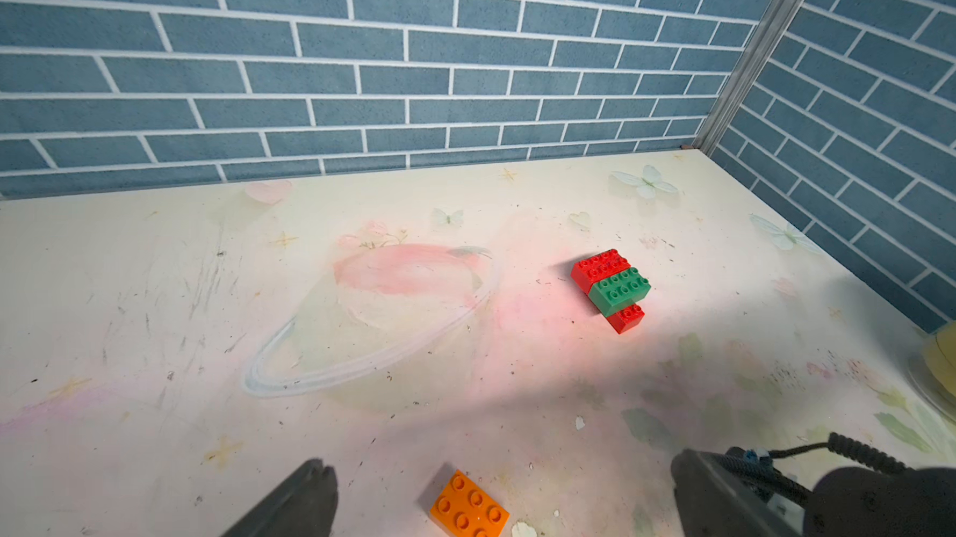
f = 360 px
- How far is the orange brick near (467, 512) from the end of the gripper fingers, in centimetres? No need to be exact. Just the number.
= 20
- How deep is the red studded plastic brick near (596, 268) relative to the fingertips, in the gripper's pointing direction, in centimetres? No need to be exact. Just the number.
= 30
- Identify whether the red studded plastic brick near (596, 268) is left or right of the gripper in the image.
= right
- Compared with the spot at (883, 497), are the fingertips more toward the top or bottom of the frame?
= top
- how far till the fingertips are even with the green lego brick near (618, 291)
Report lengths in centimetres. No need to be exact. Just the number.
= 27
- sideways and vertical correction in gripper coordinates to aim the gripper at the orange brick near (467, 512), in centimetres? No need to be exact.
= left 3, then down 17
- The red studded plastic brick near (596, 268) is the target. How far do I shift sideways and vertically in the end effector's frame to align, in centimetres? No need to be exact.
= right 10, then down 11
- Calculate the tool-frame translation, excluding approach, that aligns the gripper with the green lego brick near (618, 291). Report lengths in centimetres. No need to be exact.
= right 12, then down 12
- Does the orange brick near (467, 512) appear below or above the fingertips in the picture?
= below
